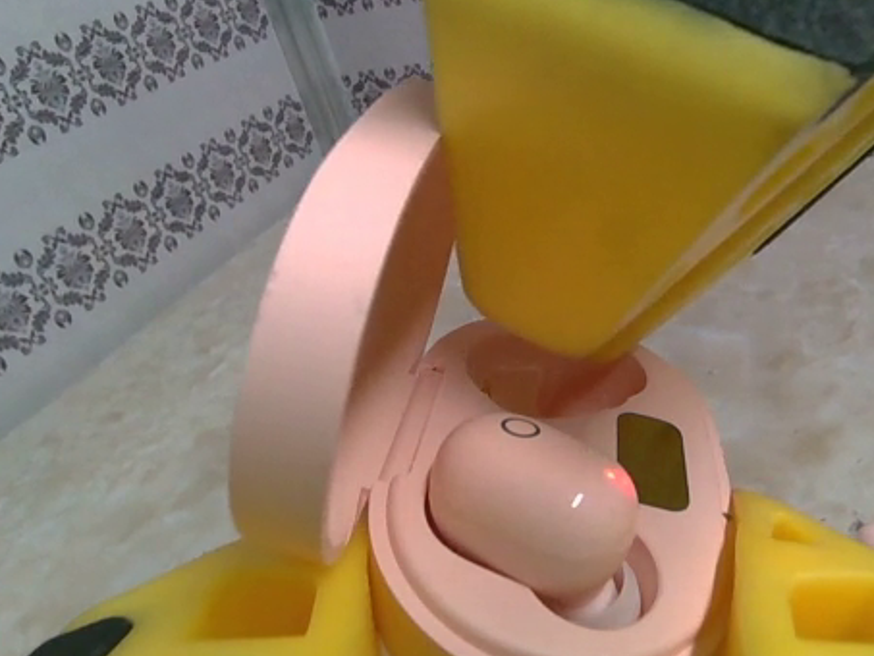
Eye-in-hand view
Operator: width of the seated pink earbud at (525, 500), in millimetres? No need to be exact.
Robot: ~14 mm.
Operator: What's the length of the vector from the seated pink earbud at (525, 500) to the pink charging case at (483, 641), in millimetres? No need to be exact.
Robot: ~12 mm.
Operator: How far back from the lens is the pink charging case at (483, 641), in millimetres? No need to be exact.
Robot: ~66 mm.
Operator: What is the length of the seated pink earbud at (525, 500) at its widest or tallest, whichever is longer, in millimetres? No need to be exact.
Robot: ~21 mm.
